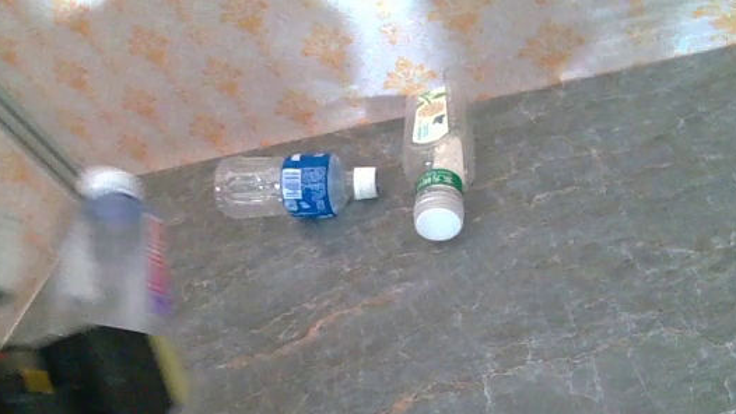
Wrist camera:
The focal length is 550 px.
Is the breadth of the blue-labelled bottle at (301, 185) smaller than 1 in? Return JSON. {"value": false}
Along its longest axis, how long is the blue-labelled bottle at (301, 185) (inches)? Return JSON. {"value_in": 6.3}
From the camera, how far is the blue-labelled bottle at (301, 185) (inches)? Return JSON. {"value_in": 20.4}
